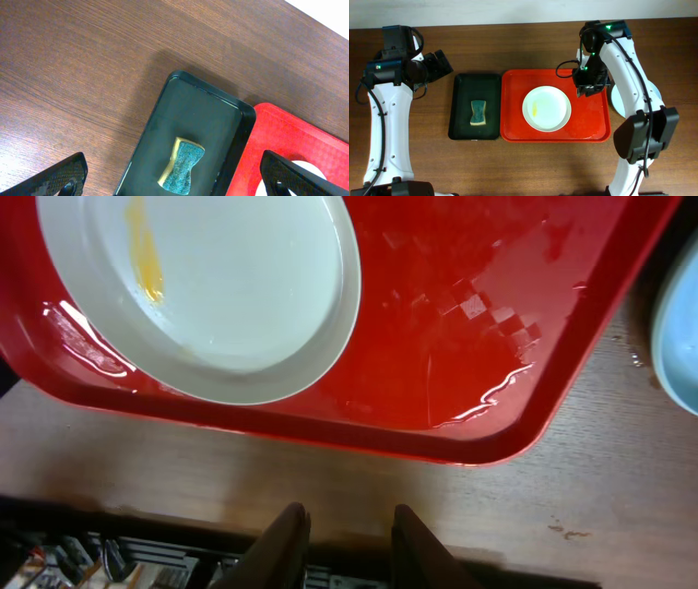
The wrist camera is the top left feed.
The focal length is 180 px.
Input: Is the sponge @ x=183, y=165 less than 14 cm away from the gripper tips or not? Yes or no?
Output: no
